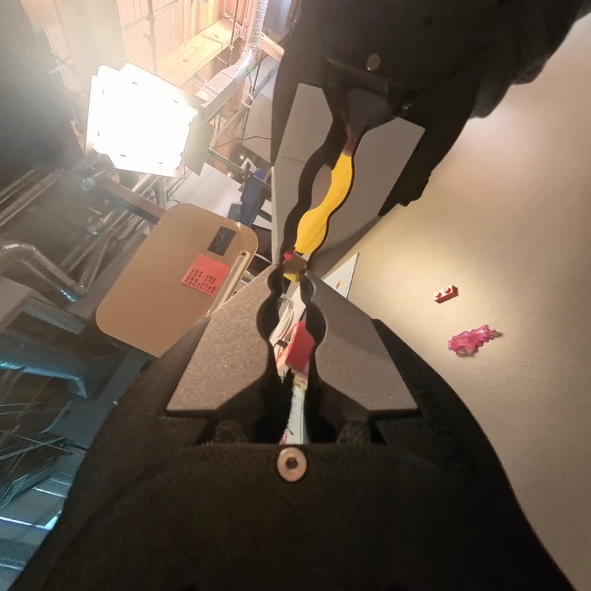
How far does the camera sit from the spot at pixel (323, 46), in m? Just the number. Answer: 0.113
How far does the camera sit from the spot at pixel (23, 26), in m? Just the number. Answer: 1.771
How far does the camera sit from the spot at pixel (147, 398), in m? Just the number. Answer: 0.066
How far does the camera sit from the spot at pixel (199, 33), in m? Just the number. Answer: 4.254
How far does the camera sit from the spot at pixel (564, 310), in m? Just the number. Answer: 0.123
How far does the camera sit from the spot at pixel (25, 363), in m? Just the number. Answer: 3.271
